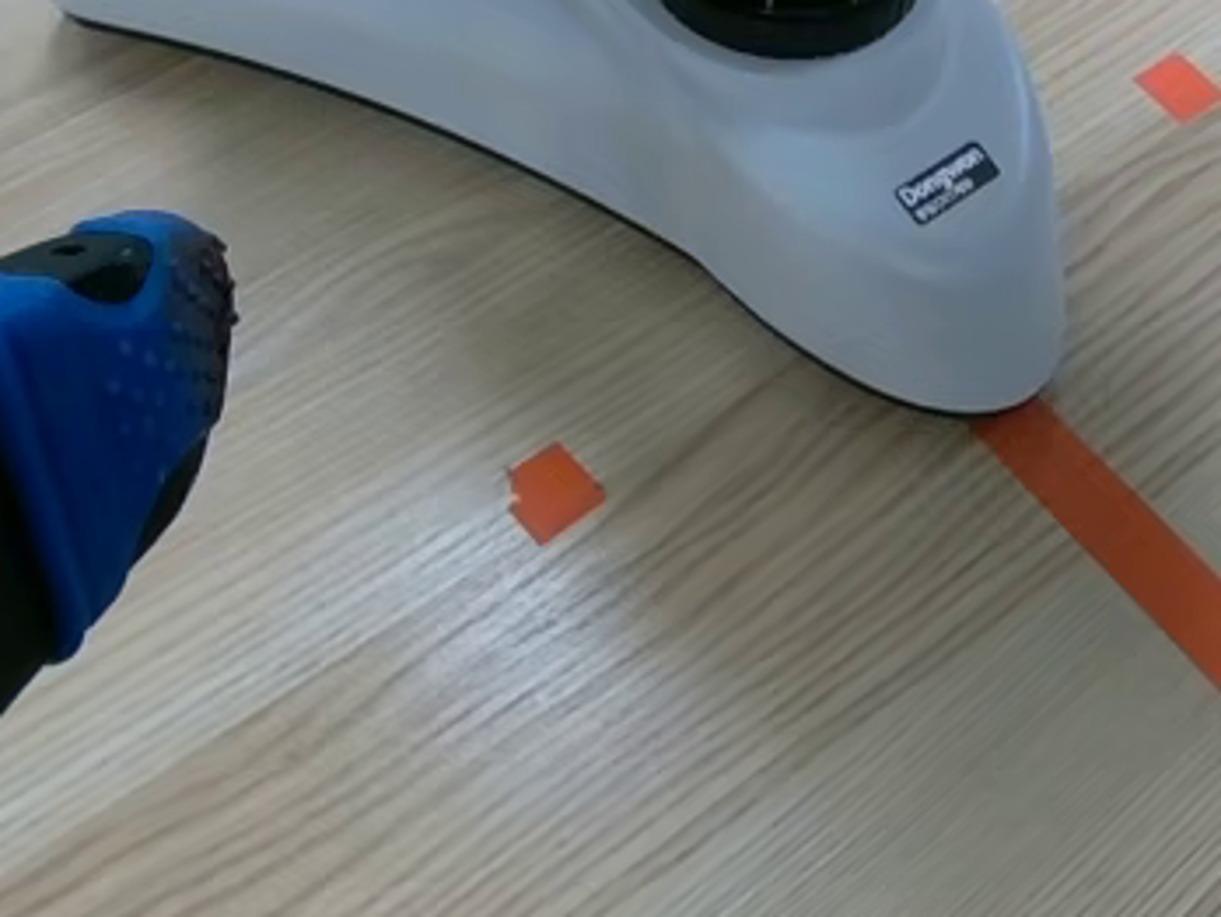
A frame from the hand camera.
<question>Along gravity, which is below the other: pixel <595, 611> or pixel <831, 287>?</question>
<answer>Pixel <595, 611></answer>
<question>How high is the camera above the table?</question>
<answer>Approximately 12 inches</answer>
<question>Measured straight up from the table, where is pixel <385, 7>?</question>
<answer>Approximately 2 inches</answer>
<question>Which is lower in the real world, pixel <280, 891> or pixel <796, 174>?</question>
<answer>Pixel <280, 891></answer>
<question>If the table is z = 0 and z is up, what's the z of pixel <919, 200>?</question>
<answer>Approximately 2 inches</answer>
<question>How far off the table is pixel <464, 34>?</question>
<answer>Approximately 2 inches</answer>
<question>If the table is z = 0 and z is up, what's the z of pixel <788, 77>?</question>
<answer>Approximately 3 inches</answer>
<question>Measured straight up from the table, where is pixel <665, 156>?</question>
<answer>Approximately 2 inches</answer>
